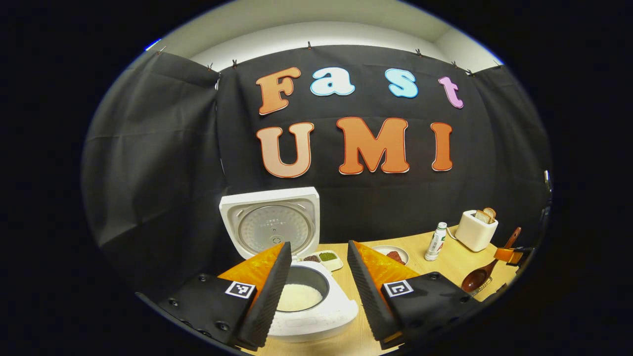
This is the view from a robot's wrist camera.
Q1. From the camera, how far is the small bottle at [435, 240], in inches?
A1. around 17.8 in

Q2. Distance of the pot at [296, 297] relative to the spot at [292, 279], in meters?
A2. around 0.078 m

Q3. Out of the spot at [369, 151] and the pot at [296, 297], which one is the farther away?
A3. the spot at [369, 151]

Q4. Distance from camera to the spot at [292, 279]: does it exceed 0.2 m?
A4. yes

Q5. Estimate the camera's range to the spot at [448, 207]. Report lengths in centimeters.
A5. around 68.0 cm

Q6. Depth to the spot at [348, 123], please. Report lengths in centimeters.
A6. around 70.9 cm

